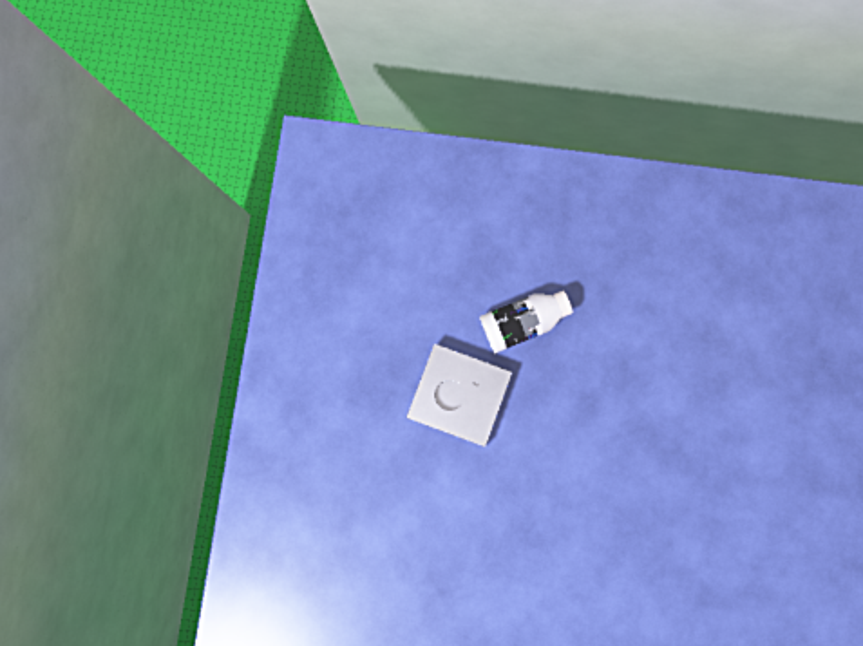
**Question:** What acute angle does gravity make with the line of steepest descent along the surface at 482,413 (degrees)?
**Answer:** 90°

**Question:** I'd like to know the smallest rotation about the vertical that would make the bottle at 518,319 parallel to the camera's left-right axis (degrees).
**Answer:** 22°

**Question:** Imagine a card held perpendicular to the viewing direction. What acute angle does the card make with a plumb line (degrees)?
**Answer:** 82°

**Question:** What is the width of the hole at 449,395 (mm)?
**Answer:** 37mm

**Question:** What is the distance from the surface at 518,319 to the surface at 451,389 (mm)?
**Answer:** 119mm

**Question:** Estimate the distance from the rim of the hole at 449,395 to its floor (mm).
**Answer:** 10mm

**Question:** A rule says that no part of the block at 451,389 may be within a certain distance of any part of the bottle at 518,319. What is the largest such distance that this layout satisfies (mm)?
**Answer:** 14mm

